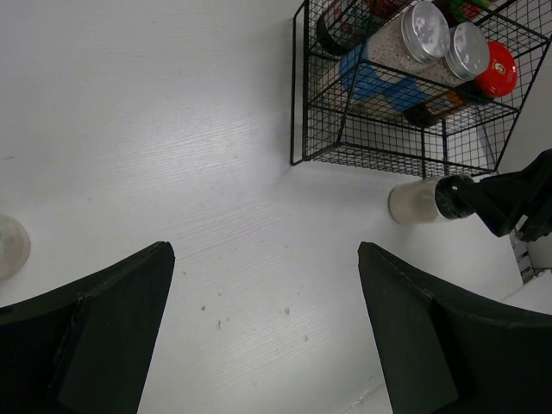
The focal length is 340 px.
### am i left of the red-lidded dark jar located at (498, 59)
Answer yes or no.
yes

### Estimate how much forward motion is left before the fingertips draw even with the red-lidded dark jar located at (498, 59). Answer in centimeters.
about 29.4 cm

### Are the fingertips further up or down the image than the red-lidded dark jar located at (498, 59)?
down

